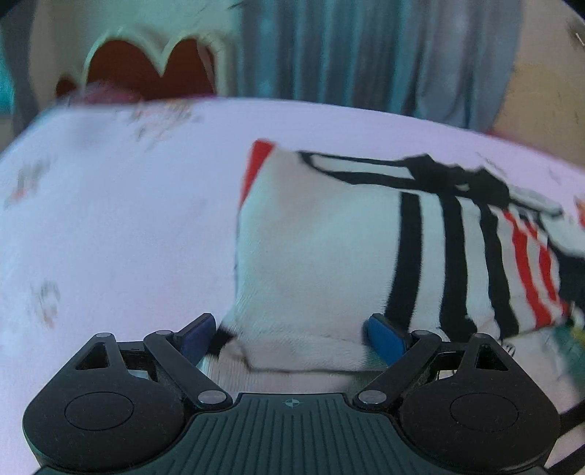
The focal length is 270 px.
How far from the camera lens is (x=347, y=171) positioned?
247mm

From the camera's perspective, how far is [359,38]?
3.208 ft

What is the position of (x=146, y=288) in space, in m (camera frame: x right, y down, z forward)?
(-0.092, 0.022, 0.154)

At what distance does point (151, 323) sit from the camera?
138mm

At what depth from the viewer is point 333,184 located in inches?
8.81

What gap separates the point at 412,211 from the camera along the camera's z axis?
199 mm

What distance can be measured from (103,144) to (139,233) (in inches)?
9.28

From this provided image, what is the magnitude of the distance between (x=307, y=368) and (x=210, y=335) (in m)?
0.050

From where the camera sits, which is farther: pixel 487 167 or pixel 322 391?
pixel 487 167

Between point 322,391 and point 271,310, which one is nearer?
point 322,391

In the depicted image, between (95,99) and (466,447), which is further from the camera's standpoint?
(95,99)

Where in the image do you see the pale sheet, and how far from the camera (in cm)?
(110, 219), 20.0 cm

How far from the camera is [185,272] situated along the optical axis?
16.3cm

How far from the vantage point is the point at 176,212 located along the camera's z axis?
0.205 metres

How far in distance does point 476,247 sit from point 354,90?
4.256ft

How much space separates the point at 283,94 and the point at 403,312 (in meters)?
1.388

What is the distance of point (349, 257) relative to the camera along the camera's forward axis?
0.165 meters

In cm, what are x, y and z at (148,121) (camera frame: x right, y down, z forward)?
(-22.6, -20.7, 35.0)
